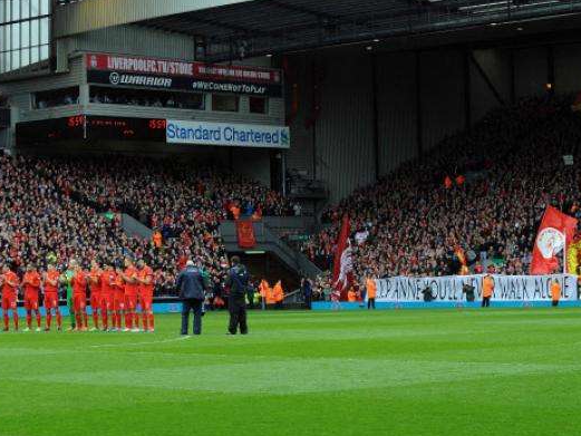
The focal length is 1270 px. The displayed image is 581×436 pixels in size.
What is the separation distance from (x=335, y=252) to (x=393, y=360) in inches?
1912

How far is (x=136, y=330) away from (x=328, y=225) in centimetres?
4101

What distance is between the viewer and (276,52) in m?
66.9

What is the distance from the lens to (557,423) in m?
12.6

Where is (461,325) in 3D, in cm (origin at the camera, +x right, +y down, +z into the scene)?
(467, 293, 3469)

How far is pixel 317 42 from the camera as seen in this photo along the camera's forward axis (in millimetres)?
64071

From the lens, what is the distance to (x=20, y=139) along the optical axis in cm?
6783

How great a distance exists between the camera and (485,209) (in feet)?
220

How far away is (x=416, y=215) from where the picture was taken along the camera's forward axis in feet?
232

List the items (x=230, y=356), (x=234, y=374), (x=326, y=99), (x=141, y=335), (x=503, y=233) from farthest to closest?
1. (x=326, y=99)
2. (x=503, y=233)
3. (x=141, y=335)
4. (x=230, y=356)
5. (x=234, y=374)

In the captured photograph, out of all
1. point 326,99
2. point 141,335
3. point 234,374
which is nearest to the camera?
point 234,374

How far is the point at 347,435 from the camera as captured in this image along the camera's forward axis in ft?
39.4

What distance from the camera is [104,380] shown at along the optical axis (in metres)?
17.8

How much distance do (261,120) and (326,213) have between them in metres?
7.01

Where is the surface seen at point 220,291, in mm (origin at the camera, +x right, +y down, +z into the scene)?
(-3467, 3632, 62509)

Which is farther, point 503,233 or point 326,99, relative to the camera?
point 326,99

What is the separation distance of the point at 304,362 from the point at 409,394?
16.8ft

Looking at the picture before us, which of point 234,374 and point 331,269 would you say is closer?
point 234,374

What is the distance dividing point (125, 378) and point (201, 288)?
12.0 m

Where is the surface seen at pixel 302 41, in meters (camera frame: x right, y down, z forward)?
(0.64, -9.14, 65.75)

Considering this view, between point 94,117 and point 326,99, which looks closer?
point 94,117

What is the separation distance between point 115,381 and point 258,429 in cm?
548

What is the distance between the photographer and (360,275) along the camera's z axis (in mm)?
65843
